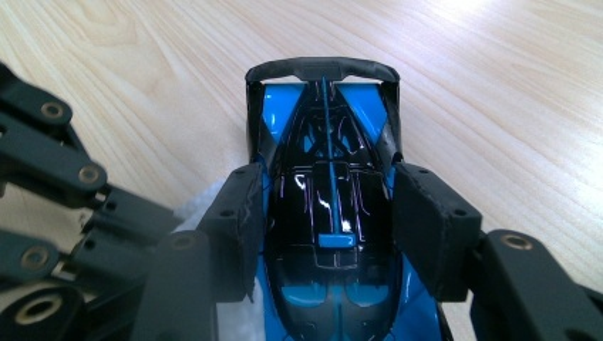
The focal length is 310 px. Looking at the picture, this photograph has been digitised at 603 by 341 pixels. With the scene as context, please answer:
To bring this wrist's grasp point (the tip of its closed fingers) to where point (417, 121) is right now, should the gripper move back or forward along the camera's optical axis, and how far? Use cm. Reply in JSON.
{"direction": "forward", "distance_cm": 5.2}

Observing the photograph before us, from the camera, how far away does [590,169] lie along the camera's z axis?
147mm

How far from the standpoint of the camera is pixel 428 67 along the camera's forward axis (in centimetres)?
18.8

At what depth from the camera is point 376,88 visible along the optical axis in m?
0.124

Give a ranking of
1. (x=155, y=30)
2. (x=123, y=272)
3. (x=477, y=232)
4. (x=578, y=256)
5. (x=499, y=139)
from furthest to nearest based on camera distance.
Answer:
(x=155, y=30) > (x=499, y=139) > (x=578, y=256) > (x=123, y=272) > (x=477, y=232)

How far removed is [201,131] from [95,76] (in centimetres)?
8.4

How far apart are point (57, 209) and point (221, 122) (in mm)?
84

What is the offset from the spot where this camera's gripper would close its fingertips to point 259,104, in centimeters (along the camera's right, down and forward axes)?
(-2.5, -3.2, 0.8)

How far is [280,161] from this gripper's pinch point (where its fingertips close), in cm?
2.1

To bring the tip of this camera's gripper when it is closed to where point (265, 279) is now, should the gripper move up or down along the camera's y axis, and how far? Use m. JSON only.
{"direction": "down", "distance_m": 0.024}

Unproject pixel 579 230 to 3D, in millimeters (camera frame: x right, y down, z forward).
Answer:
(119, 26, 131)

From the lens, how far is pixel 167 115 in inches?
6.60

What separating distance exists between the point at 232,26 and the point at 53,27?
4.90 inches

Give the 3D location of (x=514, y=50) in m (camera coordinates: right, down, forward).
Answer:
(0.137, -0.077, 0.197)

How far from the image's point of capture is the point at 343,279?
0.082m

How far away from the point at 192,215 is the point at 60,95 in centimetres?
13.2

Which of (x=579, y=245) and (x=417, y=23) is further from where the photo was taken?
(x=417, y=23)

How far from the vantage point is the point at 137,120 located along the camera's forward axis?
0.166 m

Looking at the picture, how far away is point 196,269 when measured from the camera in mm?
55

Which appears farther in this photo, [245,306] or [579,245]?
[579,245]

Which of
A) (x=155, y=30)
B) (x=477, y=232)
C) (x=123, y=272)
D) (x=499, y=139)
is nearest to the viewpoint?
(x=477, y=232)

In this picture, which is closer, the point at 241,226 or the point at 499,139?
the point at 241,226

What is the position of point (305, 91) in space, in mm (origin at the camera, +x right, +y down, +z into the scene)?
(2, -31, 123)

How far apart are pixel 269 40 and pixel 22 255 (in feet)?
0.568

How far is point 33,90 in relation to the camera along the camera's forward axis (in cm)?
9.0

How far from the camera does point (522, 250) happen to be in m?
0.060

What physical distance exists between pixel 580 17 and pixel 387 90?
7.83 inches
